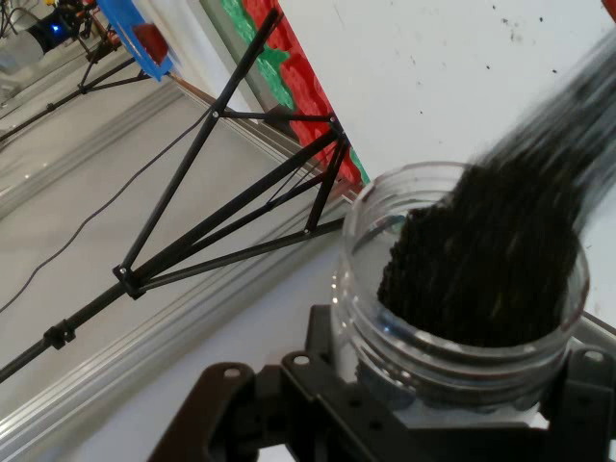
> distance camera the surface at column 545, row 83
0.390 meters
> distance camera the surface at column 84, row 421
1.086 meters
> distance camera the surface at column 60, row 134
2.732 meters
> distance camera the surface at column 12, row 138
3.070 meters
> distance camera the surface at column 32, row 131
2.990 meters
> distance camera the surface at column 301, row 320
1.040 meters
